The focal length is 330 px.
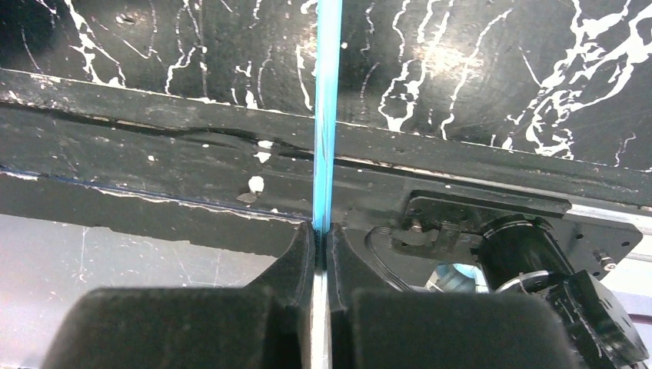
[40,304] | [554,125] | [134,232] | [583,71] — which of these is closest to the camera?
[583,71]

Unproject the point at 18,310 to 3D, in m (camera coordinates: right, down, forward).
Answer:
(-0.416, 0.165, 0.444)

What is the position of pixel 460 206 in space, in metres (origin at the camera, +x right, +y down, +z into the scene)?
(0.112, 0.015, 0.278)

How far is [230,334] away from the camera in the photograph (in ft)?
0.101

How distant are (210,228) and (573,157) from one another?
31.1 centimetres

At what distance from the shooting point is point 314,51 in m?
0.215

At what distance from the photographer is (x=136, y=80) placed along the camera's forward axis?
0.237 m

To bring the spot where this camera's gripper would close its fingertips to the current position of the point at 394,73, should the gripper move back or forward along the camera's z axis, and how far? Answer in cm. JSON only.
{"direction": "forward", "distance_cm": 7.1}

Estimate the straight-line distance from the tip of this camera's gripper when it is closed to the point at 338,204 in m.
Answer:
0.142

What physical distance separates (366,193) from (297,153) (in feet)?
0.222

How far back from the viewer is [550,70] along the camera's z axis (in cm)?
21.0

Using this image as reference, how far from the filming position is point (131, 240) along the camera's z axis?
13.37 inches

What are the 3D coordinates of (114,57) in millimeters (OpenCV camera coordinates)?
(-147, -91, 228)

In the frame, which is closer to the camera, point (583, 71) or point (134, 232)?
point (583, 71)

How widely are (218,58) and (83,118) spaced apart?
13.5 cm

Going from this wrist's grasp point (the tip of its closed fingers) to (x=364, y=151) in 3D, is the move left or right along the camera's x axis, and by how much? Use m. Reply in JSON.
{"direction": "right", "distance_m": 0.031}

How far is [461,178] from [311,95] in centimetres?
14.0

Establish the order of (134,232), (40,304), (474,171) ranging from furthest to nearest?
(40,304), (134,232), (474,171)

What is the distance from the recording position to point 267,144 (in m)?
0.265

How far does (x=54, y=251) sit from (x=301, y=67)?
350 millimetres

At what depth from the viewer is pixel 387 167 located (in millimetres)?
268

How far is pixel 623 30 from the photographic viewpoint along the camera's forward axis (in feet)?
0.635

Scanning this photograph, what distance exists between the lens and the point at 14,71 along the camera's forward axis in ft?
0.790

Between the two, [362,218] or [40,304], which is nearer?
[362,218]

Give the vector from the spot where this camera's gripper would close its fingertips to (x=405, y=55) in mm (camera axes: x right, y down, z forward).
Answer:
(52, -105, 64)

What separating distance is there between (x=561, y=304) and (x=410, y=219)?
0.420 feet

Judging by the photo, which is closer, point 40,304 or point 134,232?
point 134,232
